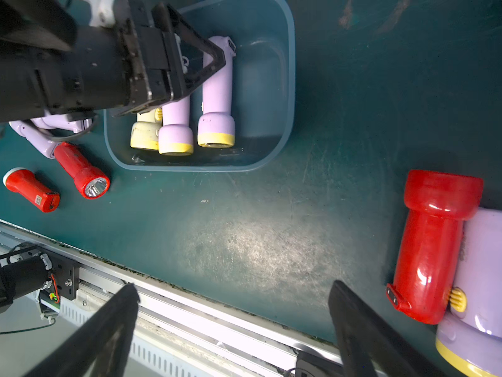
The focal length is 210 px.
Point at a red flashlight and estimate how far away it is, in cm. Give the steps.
Location: (434, 244)
Edges: (419, 321), (446, 173)
Apparent size = sqrt((446 - 419)^2 + (321 - 173)^2) = 150 px
Actual size: about 11.6 cm
Distance = focal length * actual size / apparent size = 210 * 11.6 / 150 = 16.2 cm
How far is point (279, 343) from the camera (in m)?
0.26
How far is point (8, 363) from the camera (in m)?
0.53
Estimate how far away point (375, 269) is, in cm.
22.2
